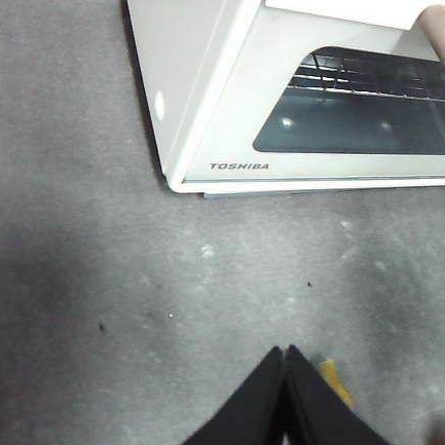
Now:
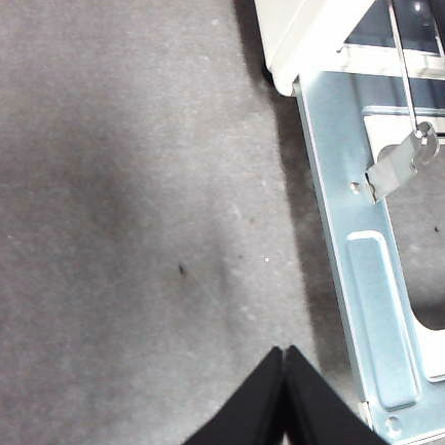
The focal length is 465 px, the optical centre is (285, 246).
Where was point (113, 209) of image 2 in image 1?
[48, 285]
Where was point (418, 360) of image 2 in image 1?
hidden
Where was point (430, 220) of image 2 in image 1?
[303, 277]
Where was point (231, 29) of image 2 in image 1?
[142, 146]
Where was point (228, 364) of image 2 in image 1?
[138, 397]
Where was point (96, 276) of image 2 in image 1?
[34, 337]
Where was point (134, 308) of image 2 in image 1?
[63, 359]
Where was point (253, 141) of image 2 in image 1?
[159, 227]
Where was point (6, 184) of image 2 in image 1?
out of view
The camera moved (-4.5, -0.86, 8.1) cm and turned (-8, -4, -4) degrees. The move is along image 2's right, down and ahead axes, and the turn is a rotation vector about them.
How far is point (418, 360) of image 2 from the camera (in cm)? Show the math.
Same point in image 1: hidden, so can't triangulate
Depth ≈ 19.3 cm
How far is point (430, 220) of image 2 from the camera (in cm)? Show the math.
Same point in image 1: (303, 277)
Lens distortion: small
With the camera's turn undone = (303, 277) rotated by (8, 4, 4) degrees = (336, 214)
Shift in x = 336 - 430 = -94 px
Pixels from centre = 336 - 285 = 51 px
Depth = (focal length · move right - pixels from centre · move ahead) / shift = (465 · (-4.5) - 51 · 8.1) / (-94) = (-2092.5 - 413.1) / (-94) = -2505.6 / (-94) = 26.7 cm
